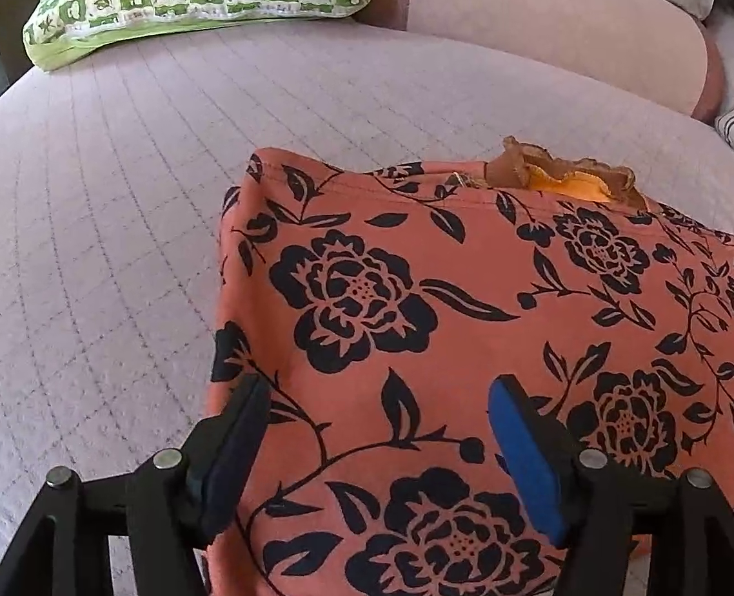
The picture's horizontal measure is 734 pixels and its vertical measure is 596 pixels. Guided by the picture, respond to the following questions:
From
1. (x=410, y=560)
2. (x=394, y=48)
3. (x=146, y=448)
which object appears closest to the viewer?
(x=410, y=560)

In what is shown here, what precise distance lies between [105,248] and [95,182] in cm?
8.1

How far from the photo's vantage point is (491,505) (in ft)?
0.456

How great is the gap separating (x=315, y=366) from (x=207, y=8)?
18.79 inches

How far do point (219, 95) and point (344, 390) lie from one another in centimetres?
31.5

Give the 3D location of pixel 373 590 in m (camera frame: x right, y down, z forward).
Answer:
(0.002, 0.109, 0.118)

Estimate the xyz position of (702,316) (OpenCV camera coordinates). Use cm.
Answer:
(23.3, 1.7, 20.4)

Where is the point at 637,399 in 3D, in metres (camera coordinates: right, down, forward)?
(0.138, 0.054, 0.165)

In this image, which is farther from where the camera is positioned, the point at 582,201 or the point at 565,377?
the point at 582,201

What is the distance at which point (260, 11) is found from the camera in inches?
15.94

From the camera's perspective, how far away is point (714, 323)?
0.202 m

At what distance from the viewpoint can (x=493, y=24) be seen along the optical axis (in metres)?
0.504

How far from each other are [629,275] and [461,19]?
51.3 centimetres

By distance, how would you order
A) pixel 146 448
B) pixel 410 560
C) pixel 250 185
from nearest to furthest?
pixel 410 560, pixel 146 448, pixel 250 185

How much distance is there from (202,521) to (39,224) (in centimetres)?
28.6

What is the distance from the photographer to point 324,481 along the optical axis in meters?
0.139

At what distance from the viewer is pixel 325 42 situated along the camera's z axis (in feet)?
1.412

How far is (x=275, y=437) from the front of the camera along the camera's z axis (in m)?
0.148

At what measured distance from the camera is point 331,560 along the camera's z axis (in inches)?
4.85

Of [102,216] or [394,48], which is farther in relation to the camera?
[394,48]

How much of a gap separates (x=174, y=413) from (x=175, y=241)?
0.110 m

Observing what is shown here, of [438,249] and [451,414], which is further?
[438,249]

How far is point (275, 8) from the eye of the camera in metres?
0.405
